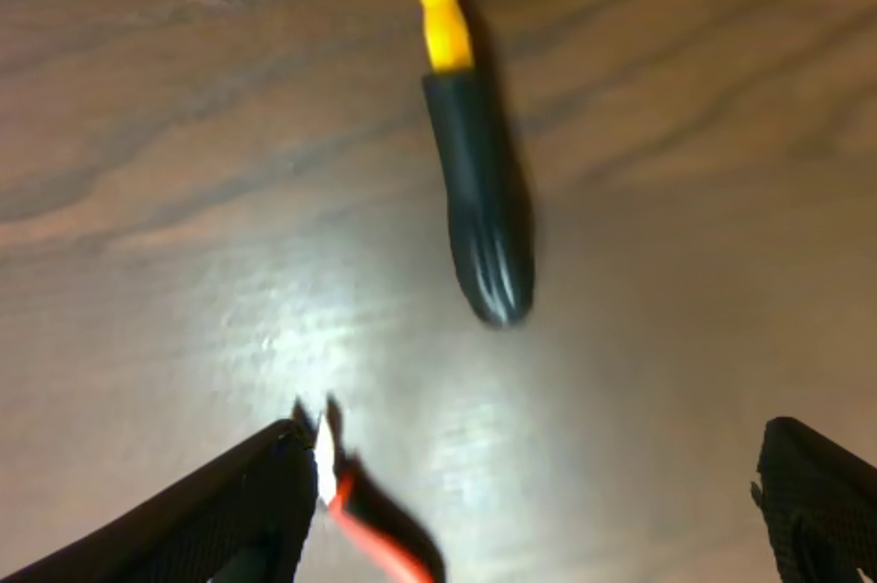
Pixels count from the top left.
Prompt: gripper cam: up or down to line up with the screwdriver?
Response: Up

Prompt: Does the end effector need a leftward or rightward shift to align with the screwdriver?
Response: Left

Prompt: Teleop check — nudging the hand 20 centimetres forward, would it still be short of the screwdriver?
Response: No

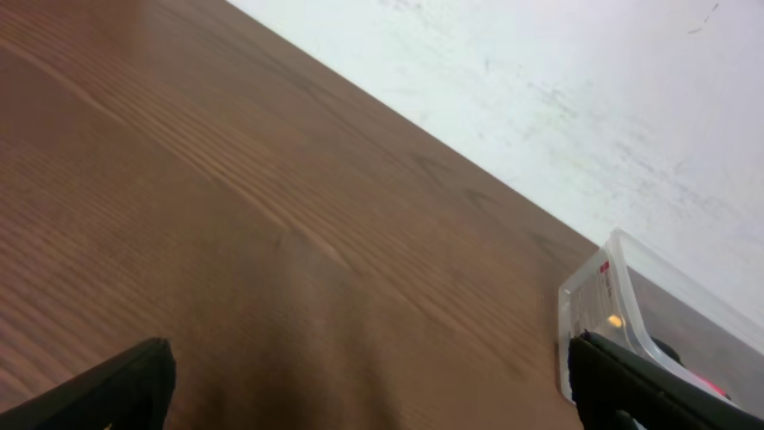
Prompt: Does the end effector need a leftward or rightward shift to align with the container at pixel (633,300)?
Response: Right

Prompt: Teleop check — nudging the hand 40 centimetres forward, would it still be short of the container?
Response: No

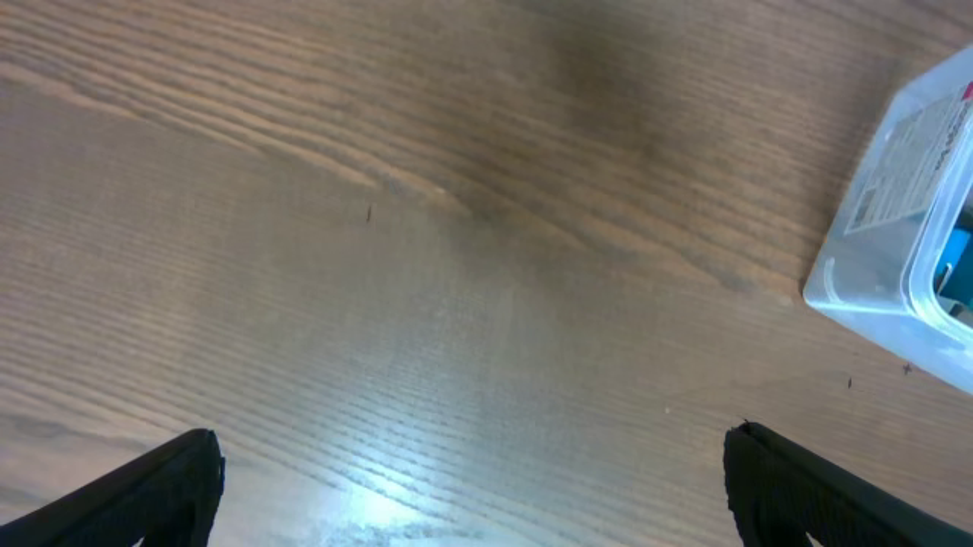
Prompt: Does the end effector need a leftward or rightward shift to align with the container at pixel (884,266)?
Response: Right

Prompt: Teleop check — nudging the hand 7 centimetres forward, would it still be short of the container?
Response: Yes

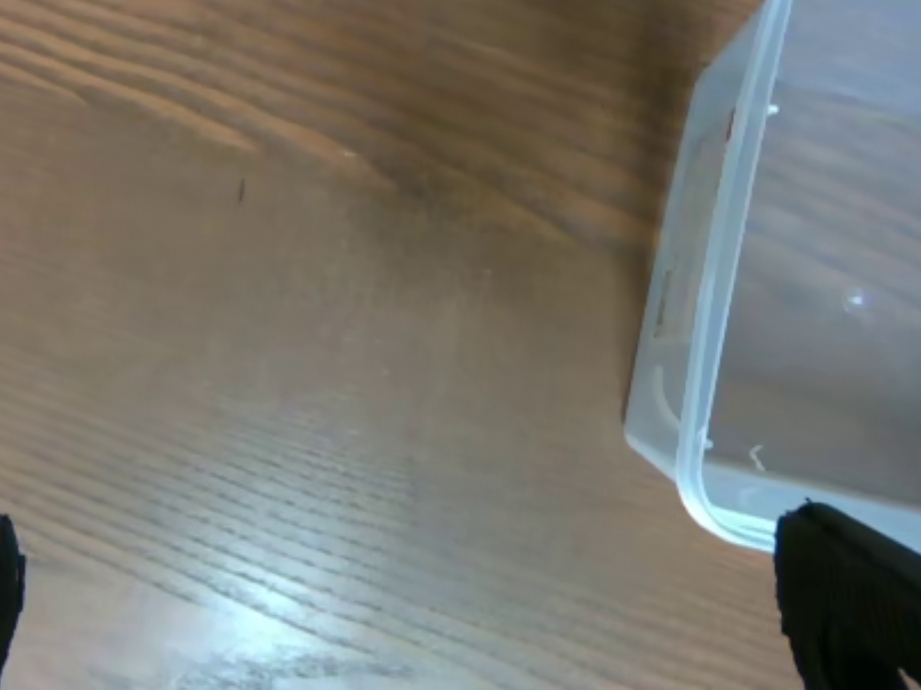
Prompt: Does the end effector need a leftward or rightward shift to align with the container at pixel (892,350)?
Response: Right

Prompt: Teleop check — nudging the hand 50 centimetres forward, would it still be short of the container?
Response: No

